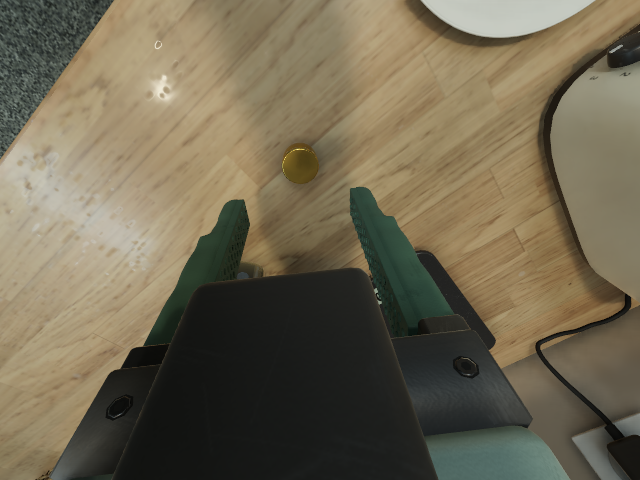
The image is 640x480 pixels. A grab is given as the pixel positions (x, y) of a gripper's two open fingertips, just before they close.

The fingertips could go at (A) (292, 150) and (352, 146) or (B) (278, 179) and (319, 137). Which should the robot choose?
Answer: B

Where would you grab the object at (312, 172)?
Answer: [[270, 162], [330, 159]]

